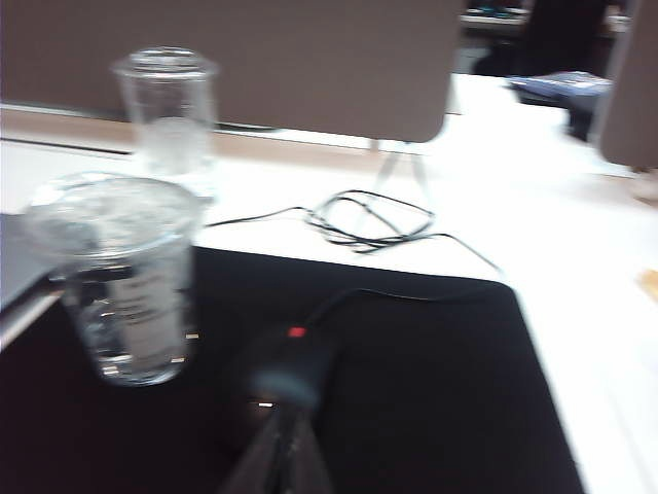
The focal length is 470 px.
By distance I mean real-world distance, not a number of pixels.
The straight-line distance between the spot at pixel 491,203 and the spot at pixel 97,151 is 524 millimetres.
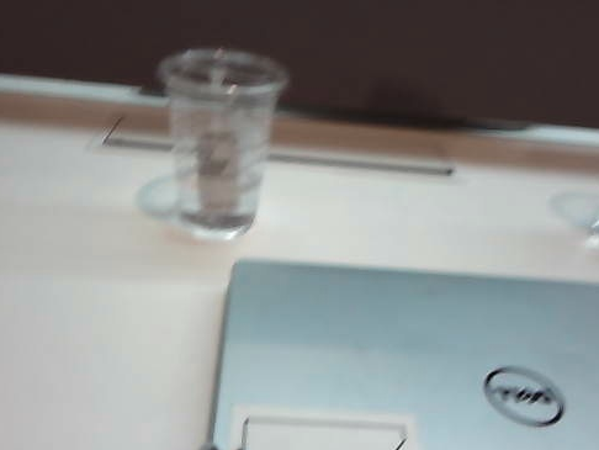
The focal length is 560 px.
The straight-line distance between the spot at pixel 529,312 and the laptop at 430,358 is 91 millimetres.
